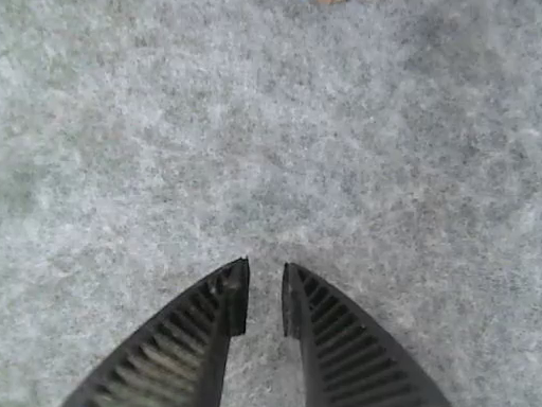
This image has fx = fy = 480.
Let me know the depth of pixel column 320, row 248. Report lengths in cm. 14cm
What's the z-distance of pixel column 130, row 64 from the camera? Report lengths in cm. 14cm
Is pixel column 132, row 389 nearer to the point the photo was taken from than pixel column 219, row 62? yes
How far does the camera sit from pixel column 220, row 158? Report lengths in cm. 14cm
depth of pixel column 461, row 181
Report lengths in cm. 14cm
